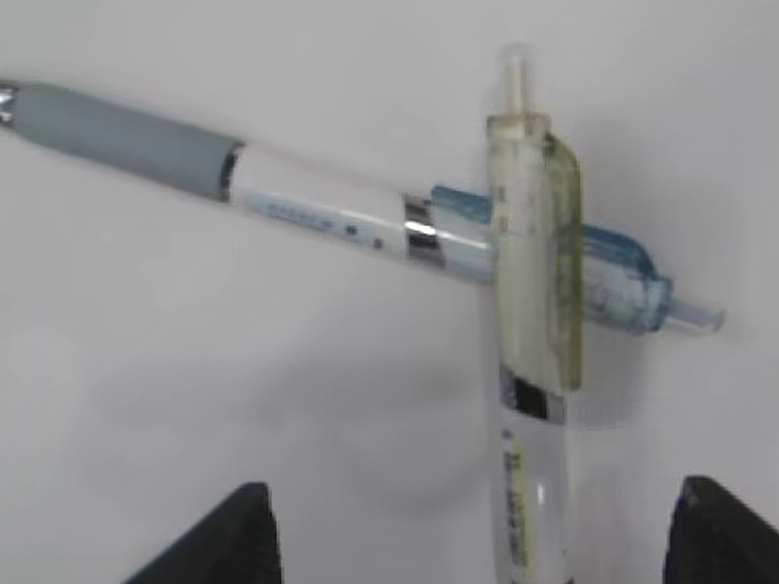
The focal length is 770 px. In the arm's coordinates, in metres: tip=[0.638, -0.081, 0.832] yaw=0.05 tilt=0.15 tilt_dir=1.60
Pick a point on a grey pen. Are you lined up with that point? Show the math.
Grey pen: pixel (436, 231)
Going straight down, the gripper lands at: (465, 410)
Offset right in the image ≈ -0.005 m
Offset up in the image ≈ 0.038 m
Image right, in the arm's axes = (cos(yaw), sin(yaw)) = (cos(0.05), sin(0.05)) = (0.999, 0.050)
Image up, in the arm's axes = (-sin(yaw), cos(yaw)) = (-0.050, 0.999)
Move = offset right × image right + offset up × image up = -0.005 × (0.999, 0.050) + 0.038 × (-0.050, 0.999) = (-0.007, 0.038) m
New position = tip + move = (0.638, -0.081) + (-0.007, 0.038) = (0.631, -0.043) m
Length of the move = √((-0.007)² + 0.038²) = 0.039 m
Lined up (within 0.02 m)? 0.039 ≥ 0.02, so no
